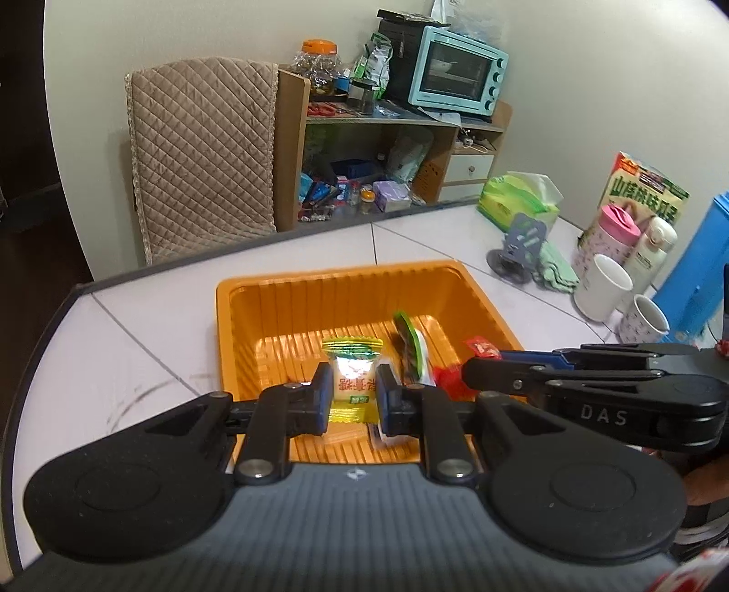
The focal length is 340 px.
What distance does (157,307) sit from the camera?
0.353m

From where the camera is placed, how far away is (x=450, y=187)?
1.265 metres

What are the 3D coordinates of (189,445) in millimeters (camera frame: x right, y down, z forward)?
(-37, 35, 63)

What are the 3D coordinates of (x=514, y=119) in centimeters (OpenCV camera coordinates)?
(64.4, -69.3, 115.8)

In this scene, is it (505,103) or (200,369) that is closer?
(200,369)

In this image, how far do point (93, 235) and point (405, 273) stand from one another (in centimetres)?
124.6

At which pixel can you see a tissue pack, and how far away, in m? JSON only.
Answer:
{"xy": [520, 201], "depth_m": 0.571}

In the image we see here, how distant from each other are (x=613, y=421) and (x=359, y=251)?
422 mm

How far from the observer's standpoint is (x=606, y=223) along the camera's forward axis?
0.477 meters

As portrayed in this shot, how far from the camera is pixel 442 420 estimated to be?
3.16 inches

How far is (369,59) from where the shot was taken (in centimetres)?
101.5

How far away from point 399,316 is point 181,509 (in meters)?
0.321

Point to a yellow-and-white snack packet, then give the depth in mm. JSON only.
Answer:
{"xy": [353, 378], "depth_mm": 143}

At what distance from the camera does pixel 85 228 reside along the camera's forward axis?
960mm

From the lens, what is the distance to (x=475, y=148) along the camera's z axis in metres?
1.229

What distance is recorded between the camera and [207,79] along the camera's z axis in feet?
2.376

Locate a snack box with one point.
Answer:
(647, 191)

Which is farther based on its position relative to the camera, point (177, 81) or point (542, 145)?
point (542, 145)

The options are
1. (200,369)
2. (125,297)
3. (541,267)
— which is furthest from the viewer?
(541,267)

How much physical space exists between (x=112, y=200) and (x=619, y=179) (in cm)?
148.9

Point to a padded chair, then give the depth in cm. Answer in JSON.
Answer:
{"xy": [201, 155], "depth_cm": 84.4}

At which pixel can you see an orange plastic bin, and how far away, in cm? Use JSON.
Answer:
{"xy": [274, 296], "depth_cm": 32.9}

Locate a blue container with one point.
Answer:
(697, 269)
